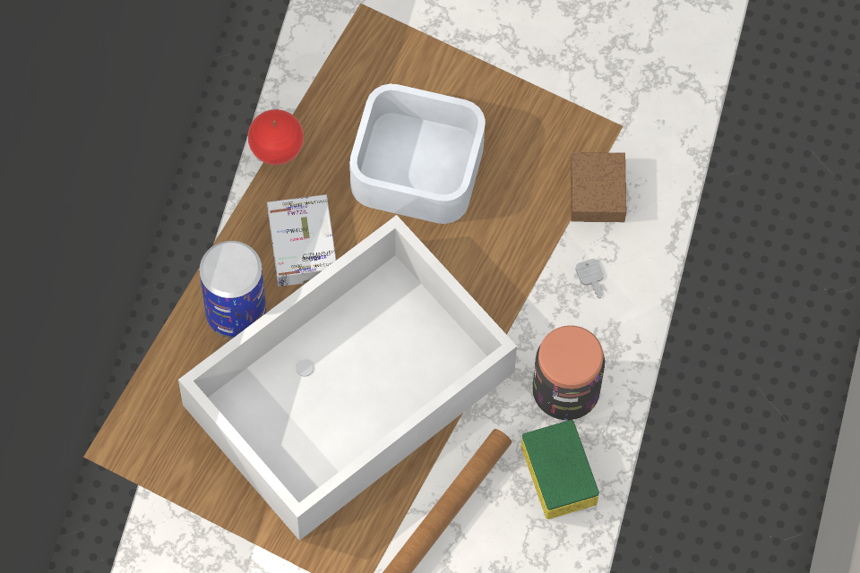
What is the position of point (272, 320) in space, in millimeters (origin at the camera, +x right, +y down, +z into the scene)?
(-168, 37, 3144)

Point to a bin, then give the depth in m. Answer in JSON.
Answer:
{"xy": [417, 153], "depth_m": 3.304}

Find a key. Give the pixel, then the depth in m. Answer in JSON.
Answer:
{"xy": [590, 274], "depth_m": 3.247}

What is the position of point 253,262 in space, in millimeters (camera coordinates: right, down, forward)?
(-187, -25, 3118)

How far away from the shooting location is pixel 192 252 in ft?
14.002

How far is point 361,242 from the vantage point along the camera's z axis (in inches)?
125.23

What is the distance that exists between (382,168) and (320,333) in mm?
211

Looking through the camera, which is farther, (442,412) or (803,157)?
(803,157)

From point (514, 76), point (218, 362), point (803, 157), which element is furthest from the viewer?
point (803, 157)

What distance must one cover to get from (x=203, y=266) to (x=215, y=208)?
46.69 inches

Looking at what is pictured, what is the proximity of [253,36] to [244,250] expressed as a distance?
133.1 centimetres

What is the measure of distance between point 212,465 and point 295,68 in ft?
1.593

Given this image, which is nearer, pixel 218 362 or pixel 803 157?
pixel 218 362

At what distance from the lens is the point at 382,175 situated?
329.3cm

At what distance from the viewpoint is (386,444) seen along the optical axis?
308.8 centimetres

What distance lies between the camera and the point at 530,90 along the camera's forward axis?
3.340 m

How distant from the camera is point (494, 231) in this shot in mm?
3270

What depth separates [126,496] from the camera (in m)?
4.118

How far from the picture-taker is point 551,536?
3129 millimetres
